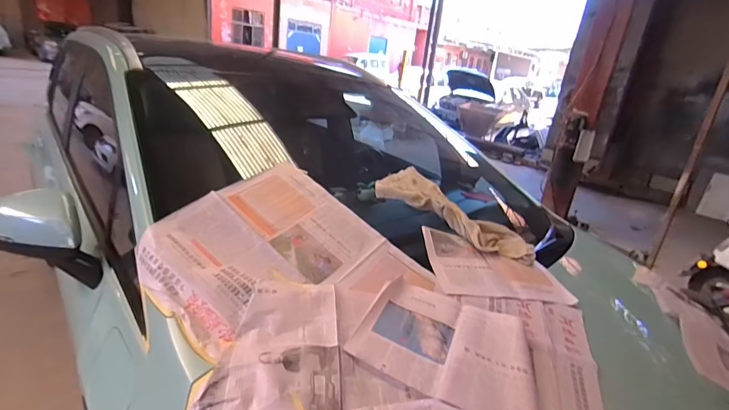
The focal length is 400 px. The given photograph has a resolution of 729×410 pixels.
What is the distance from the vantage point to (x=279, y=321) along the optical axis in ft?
2.66

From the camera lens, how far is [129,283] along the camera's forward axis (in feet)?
3.14

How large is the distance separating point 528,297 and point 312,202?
2.087 feet

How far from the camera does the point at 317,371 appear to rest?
2.376ft

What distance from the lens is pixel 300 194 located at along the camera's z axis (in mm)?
1124

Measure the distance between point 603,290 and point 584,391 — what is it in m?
1.48

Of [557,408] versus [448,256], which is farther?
[448,256]

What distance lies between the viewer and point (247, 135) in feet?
9.11

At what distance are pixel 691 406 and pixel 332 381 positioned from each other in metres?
1.49

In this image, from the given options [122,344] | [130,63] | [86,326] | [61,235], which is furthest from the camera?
[130,63]

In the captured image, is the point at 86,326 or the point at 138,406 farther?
the point at 86,326

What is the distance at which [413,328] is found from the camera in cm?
86.9

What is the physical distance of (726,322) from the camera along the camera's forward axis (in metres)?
2.13

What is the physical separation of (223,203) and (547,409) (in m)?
0.85

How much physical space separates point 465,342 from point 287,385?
381 millimetres

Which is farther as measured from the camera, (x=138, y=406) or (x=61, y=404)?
(x=61, y=404)

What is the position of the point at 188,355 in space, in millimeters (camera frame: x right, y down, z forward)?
(-327, 280, 735)

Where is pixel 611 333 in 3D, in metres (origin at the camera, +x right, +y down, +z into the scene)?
(1.233, 0.641, 1.980)

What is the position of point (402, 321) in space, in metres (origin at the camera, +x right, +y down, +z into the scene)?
(0.084, 0.258, 0.881)

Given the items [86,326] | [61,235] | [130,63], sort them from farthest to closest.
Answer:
[130,63], [61,235], [86,326]

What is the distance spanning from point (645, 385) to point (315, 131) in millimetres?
2319

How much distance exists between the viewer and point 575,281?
223.9 centimetres

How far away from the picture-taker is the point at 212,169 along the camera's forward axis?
216.0 centimetres
